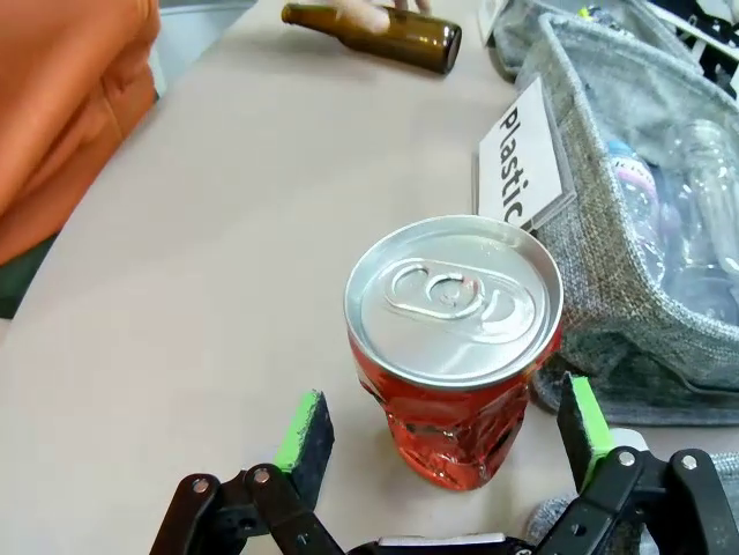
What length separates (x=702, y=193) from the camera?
0.947ft

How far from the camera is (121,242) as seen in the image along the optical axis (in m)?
0.24

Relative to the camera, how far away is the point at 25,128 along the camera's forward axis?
20.7 cm

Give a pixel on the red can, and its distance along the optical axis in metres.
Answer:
(453,348), 0.087 metres

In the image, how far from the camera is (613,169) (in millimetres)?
150

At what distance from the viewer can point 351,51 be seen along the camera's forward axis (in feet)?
1.28

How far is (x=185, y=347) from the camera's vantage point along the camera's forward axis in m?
0.21

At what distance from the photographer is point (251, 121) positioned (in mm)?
316

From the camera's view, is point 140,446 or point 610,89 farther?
point 610,89

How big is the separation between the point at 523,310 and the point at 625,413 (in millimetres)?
161

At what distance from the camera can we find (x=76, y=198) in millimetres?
287

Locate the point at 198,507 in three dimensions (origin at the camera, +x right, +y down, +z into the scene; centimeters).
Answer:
(-4.0, 5.2, 8.2)

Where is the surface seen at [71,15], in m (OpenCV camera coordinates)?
(-0.211, -0.189, 0.195)

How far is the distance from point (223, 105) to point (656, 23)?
542 millimetres

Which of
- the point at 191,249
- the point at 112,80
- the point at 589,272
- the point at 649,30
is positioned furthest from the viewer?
the point at 649,30

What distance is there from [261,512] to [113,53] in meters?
0.33

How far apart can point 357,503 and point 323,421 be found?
0.230 ft
